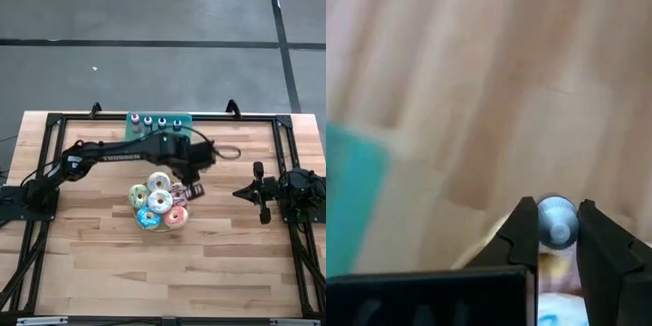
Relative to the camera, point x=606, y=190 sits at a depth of 24.0 centimeters.
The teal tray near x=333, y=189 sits 27.1 centimeters from the camera.
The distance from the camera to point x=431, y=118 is 26.2 centimeters.
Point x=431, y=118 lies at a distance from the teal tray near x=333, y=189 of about 10.2 centimeters.
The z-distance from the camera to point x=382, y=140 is 26.7 centimeters.
